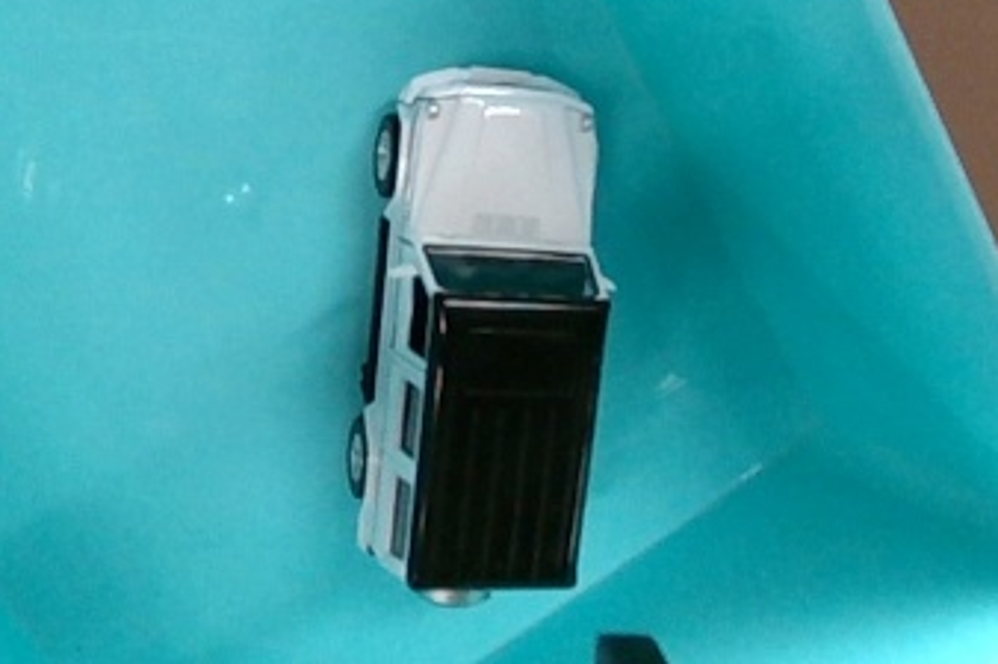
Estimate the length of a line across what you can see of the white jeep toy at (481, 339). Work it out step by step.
Actual span ≈ 13.0 cm
Edge pixels: (460, 602), (504, 72)
Span in pixels = sqrt((504 - 460)^2 + (602 - 72)^2) = 532 px
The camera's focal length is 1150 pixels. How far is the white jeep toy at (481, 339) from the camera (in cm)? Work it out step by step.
Distance from the camera = focal length * actual span / span in pixels = 1150 * 13.0 / 532 = 28.1 cm
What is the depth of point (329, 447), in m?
0.31
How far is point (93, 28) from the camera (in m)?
0.28
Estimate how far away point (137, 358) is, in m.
0.30
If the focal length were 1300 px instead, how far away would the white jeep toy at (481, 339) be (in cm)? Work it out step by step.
Distance from the camera = focal length * actual span / span in pixels = 1300 * 13.0 / 532 = 31.8 cm
